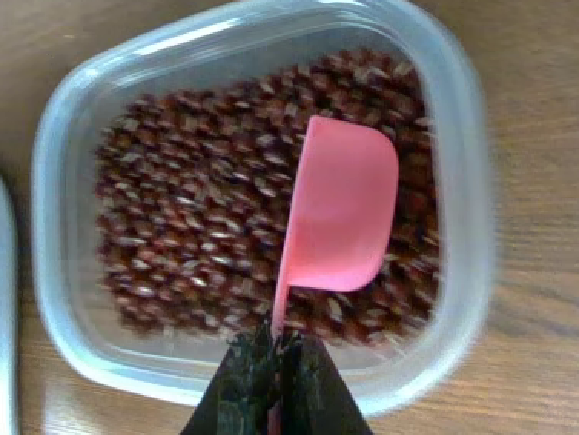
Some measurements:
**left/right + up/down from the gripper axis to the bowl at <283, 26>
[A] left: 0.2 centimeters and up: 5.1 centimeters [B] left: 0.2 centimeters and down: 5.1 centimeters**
A

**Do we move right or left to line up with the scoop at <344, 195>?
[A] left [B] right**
B

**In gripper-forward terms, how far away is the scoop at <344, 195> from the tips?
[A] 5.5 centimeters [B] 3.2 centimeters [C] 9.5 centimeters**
B

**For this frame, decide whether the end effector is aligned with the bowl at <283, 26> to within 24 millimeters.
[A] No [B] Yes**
A

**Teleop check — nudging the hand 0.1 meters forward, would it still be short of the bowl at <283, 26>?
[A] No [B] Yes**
A

